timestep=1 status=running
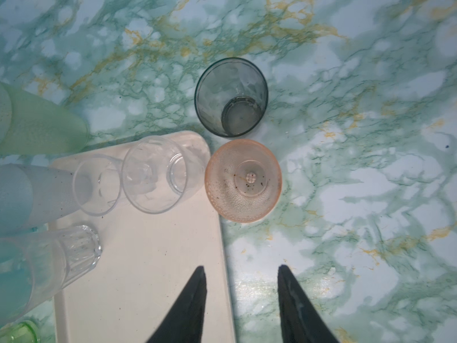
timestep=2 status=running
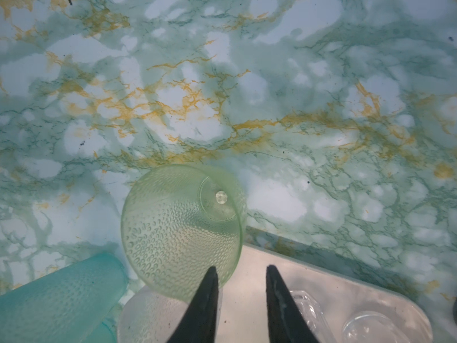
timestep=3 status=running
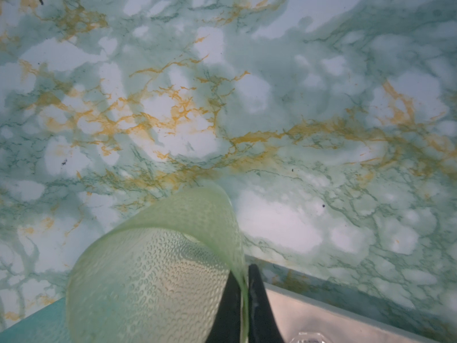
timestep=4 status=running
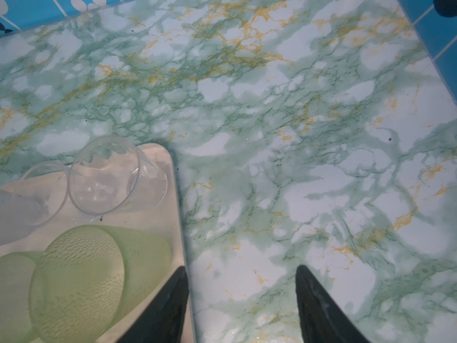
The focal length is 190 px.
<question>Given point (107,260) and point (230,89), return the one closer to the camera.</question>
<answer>point (107,260)</answer>
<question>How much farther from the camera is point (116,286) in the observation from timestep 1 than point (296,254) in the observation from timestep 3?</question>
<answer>12.9 centimeters</answer>
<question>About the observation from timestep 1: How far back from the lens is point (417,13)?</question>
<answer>around 21.4 centimeters</answer>
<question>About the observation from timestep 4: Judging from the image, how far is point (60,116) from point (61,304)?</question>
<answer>around 28.7 centimeters</answer>
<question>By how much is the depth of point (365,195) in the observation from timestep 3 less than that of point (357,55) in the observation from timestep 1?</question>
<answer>8.1 centimeters</answer>
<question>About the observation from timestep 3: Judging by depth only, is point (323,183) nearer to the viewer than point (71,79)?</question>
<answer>yes</answer>
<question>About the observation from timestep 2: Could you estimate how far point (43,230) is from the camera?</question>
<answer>around 27.2 centimeters</answer>
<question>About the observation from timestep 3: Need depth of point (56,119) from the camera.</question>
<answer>around 21.8 centimeters</answer>
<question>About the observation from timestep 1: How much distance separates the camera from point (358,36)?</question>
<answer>around 22.9 centimeters</answer>
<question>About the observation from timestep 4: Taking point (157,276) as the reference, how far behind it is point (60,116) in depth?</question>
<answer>around 12.8 centimeters</answer>
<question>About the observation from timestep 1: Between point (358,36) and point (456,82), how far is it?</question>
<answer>around 12.2 centimeters</answer>
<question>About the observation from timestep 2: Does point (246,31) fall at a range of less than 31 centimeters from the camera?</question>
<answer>yes</answer>
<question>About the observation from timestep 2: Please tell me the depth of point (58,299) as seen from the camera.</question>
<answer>around 17.5 centimeters</answer>
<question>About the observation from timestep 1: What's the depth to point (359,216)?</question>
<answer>around 22.6 centimeters</answer>
